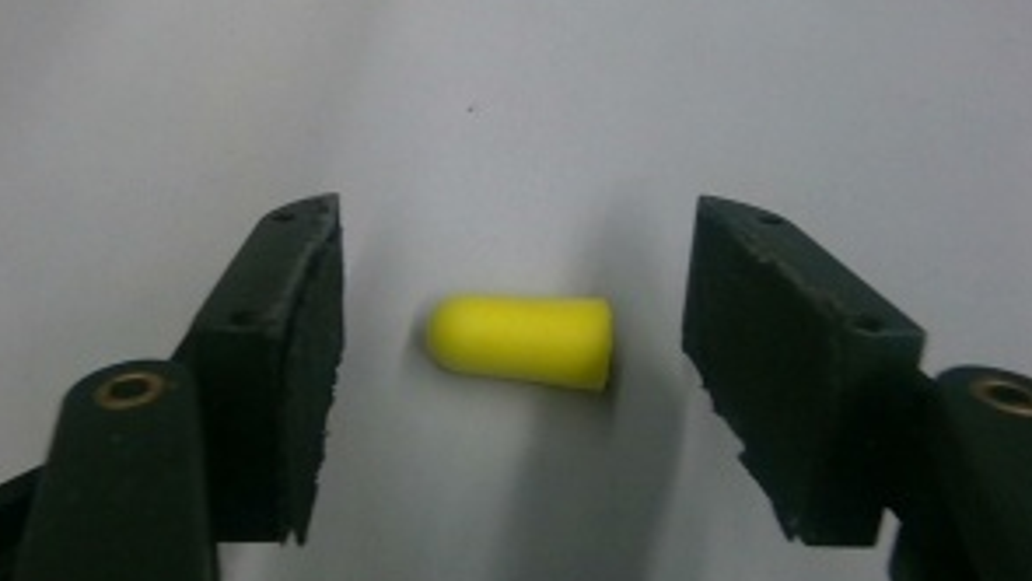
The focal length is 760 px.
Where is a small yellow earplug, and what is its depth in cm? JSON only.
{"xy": [529, 337], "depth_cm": 10.2}
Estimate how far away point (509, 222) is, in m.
0.12
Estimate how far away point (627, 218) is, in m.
0.12
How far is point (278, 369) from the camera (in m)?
0.06
